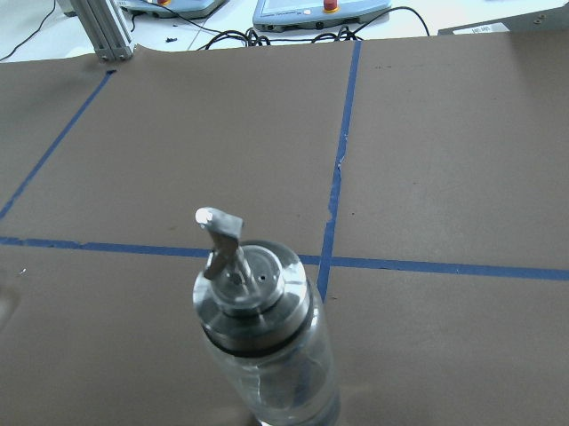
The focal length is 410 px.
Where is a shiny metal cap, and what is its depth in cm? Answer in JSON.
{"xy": [252, 290], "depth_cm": 17.0}
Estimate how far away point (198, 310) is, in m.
0.175
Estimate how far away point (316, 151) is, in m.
0.480
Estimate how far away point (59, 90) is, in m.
0.670
